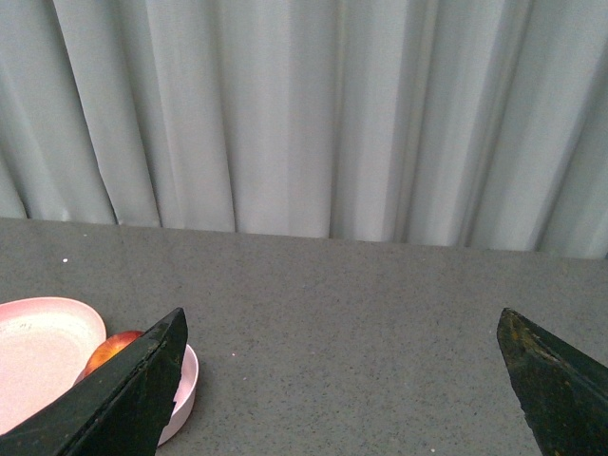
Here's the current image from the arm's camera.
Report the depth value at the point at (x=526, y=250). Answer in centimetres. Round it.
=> 69
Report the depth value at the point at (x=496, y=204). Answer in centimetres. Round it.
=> 68
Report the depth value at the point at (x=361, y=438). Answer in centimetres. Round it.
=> 37
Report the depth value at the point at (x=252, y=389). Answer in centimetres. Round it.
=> 42
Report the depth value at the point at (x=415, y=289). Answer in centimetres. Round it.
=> 57
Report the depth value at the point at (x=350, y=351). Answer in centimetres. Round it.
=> 46
